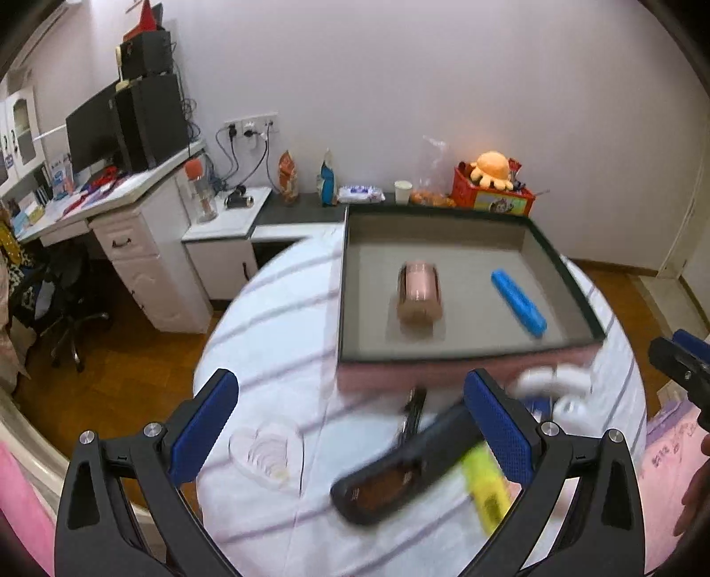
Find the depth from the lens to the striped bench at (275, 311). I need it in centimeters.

The camera is separated from the striped bench at (275, 311) by 29.4 cm.

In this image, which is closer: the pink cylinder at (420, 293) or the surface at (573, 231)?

Measured from the camera, the closer of the pink cylinder at (420, 293) and the surface at (573, 231) is the pink cylinder at (420, 293).

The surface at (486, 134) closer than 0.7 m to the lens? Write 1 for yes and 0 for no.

0

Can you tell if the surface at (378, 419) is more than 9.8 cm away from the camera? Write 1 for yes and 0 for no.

1

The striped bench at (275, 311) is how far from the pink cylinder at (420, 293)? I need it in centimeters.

distance from the pink cylinder at (420, 293) to the striped bench at (275, 311) is roughly 15.4 cm

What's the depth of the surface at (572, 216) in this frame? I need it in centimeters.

The estimated depth of the surface at (572, 216) from the camera is 118.5 cm.

